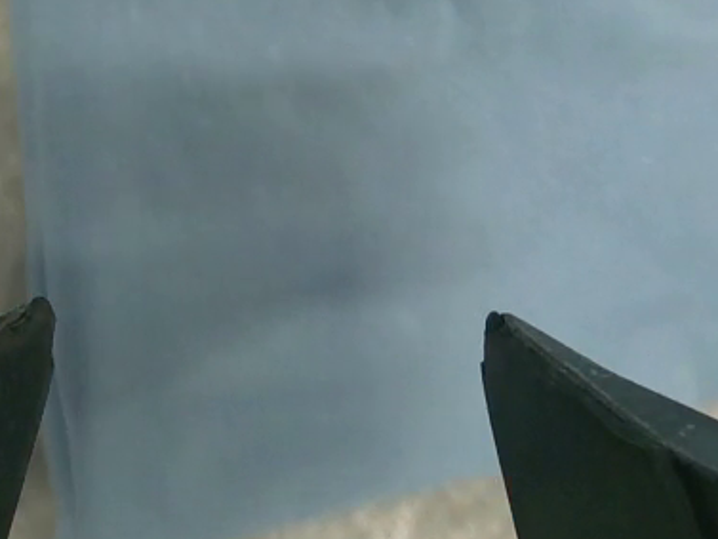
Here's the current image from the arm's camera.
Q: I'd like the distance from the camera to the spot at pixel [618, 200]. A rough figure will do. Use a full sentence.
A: Along the camera's viewing axis, the spot at pixel [618, 200] is 30 cm out.
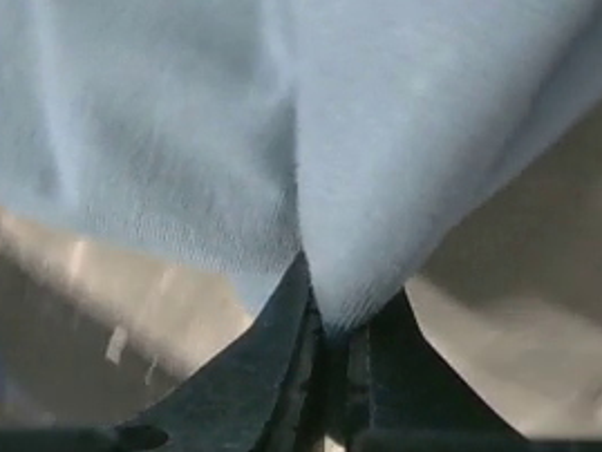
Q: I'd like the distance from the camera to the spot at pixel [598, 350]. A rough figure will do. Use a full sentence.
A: Along the camera's viewing axis, the spot at pixel [598, 350] is 15 cm out.
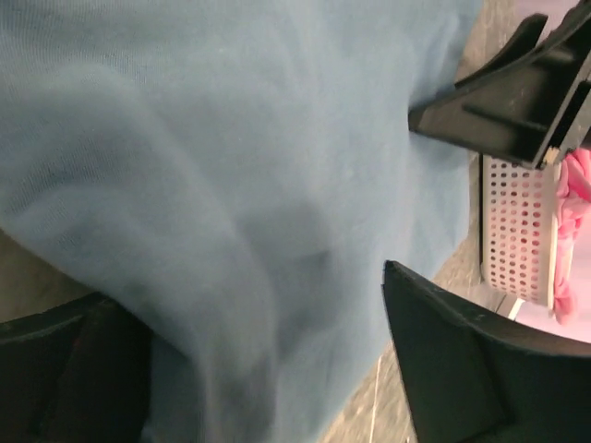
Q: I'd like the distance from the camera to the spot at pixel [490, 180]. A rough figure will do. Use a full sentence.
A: Along the camera's viewing axis, the spot at pixel [490, 180] is 45 cm out.
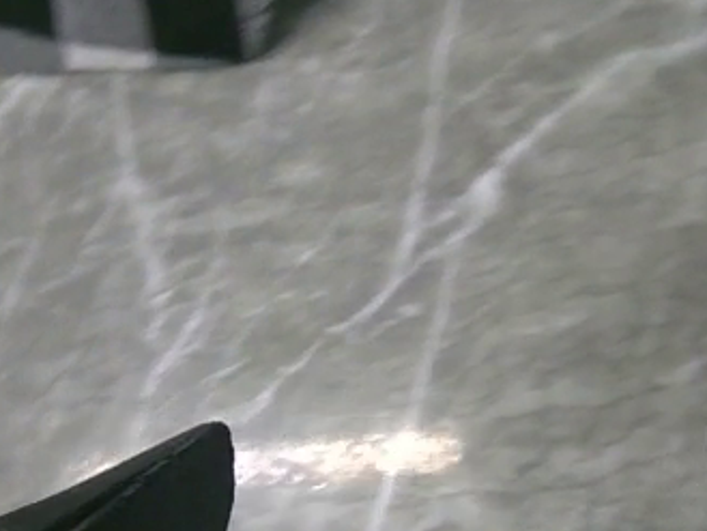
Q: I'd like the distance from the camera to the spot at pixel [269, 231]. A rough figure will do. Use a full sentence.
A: Along the camera's viewing axis, the spot at pixel [269, 231] is 36 cm out.
